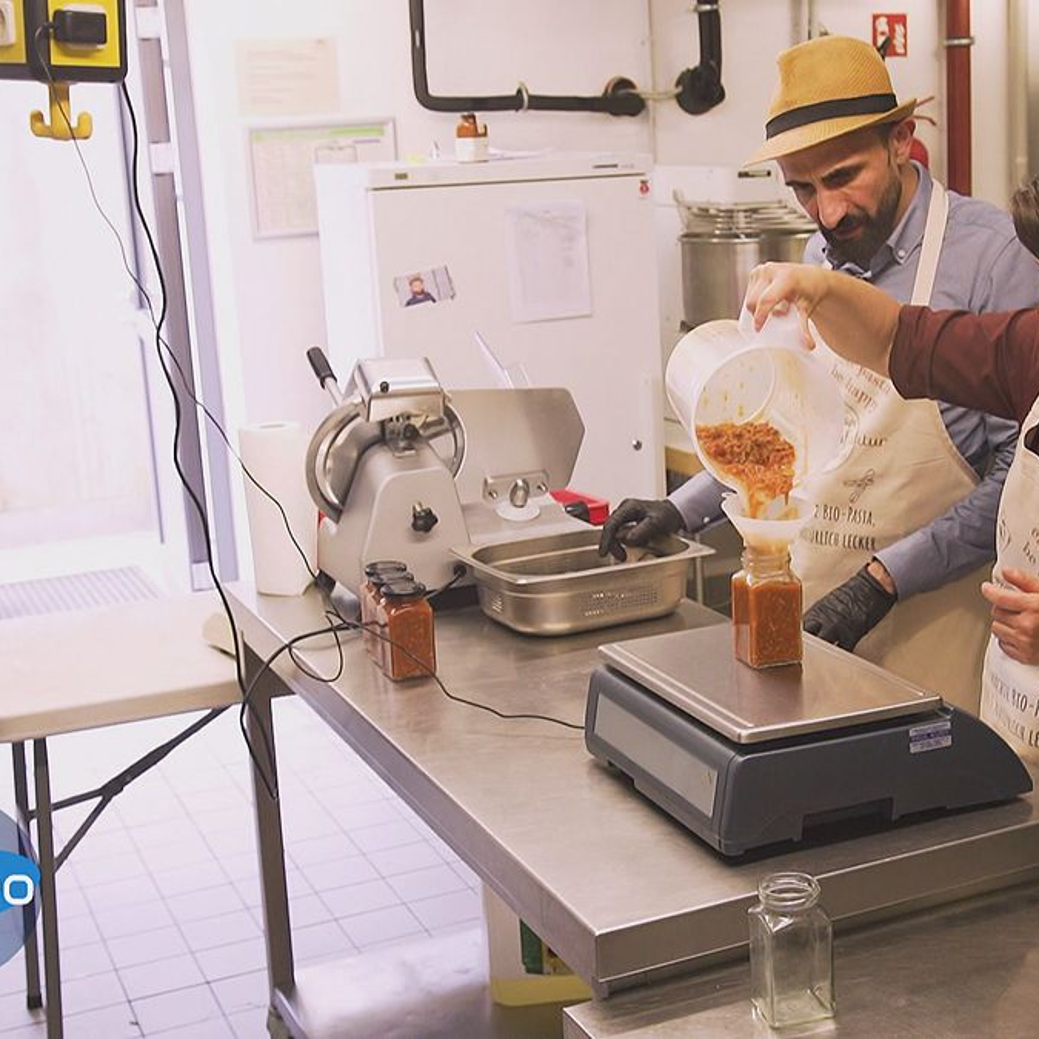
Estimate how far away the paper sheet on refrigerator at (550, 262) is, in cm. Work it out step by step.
Opposite edges: (550, 204), (550, 321)
Actual size ≈ 34.8 cm
Size in the image = 321 - 204 = 117 px
Focal length ≈ 1630 px
Depth = focal length * actual size / size in the image = 1630 * 34.8 / 117 = 484.8 cm
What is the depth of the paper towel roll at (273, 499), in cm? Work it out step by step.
Opposite edges: (273, 422), (290, 596)
Actual size ≈ 29.3 cm
Size in the image = sqrt((290 - 273)^2 + (596 - 422)^2) = 175 px
Depth = focal length * actual size / size in the image = 1630 * 29.3 / 175 = 272.9 cm
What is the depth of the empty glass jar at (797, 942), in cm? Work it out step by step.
Opposite edges: (789, 872), (793, 1030)
Actual size ≈ 14.2 cm
Size in the image = sqrt((793 - 789)^2 + (1030 - 872)^2) = 158 px
Depth = focal length * actual size / size in the image = 1630 * 14.2 / 158 = 146.5 cm
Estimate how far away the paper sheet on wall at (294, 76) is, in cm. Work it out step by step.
Opposite edges: (236, 75), (338, 75)
Actual size ≈ 31.9 cm
Size in the image = 338 - 236 = 102 px
Depth = focal length * actual size / size in the image = 1630 * 31.9 / 102 = 509.8 cm
